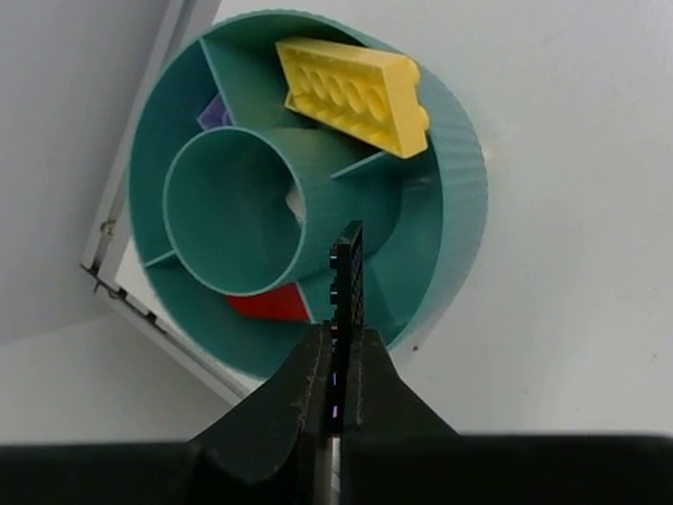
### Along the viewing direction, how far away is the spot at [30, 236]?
I'd say 0.429 meters.

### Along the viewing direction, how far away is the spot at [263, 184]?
I'd say 0.292 meters.

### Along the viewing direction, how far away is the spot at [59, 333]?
I'd say 0.504 meters.

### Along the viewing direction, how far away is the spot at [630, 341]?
I'd say 0.277 meters.

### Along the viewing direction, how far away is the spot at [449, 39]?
I'd say 0.297 meters.

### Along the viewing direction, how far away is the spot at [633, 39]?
I'd say 0.260 meters.

